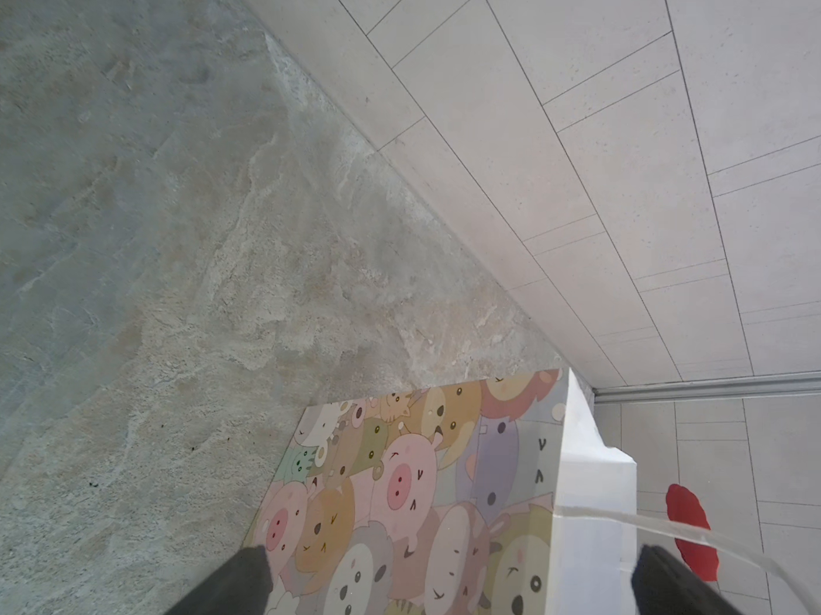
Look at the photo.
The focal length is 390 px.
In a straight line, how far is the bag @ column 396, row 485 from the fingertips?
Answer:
Approx. 15.8 cm.
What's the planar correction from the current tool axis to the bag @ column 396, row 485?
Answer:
Left: 3.3 cm, then down: 9.7 cm.
